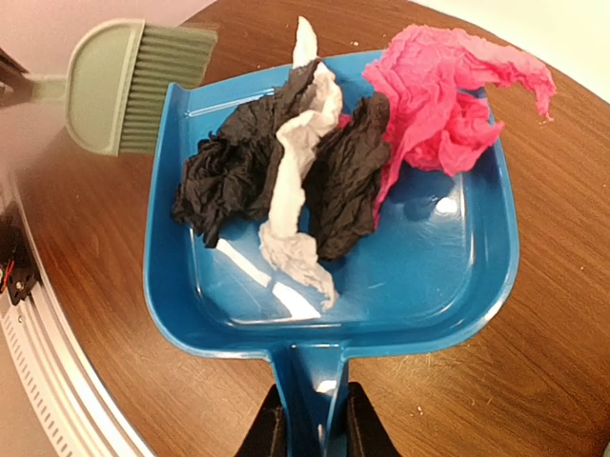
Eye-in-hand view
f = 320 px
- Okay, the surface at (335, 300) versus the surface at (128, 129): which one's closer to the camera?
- the surface at (335, 300)
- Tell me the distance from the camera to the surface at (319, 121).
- ~84 mm
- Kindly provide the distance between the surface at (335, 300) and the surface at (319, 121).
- ~54 mm
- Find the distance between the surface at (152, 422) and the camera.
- ~245 mm
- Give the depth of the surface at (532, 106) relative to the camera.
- ~328 mm
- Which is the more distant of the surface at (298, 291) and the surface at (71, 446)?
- the surface at (71, 446)
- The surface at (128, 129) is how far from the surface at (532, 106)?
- ~456 mm
